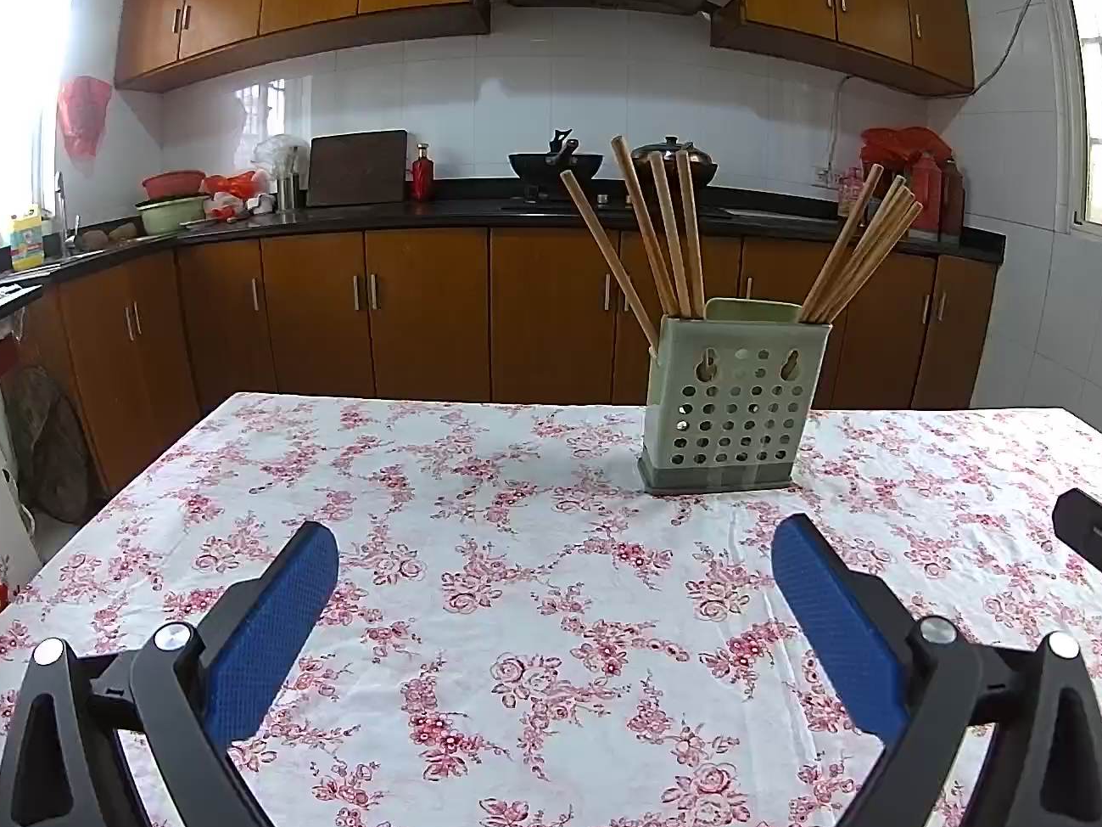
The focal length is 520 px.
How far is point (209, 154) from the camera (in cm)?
182.6
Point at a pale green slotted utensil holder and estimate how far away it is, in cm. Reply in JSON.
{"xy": [734, 378], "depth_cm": 35.6}
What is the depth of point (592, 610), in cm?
27.5
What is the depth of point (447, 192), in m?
1.89
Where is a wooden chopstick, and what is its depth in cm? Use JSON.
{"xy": [668, 217], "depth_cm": 29.1}
